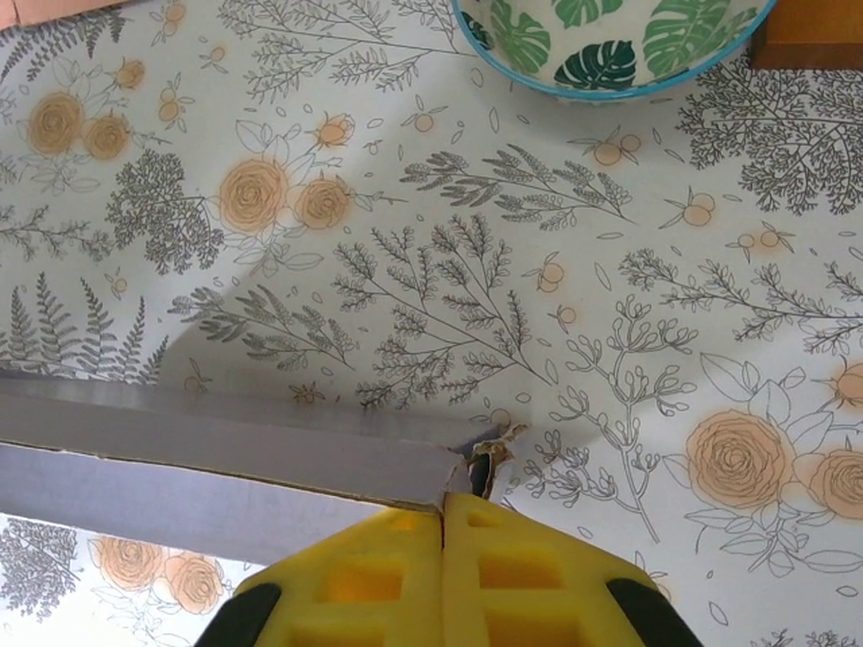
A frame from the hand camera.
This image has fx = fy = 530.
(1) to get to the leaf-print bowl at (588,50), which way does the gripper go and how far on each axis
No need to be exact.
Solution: Right: 0.07 meters; up: 0.08 meters; forward: 0.20 meters.
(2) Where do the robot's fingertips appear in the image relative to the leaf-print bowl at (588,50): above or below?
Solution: Below.
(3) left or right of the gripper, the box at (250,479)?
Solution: Left.
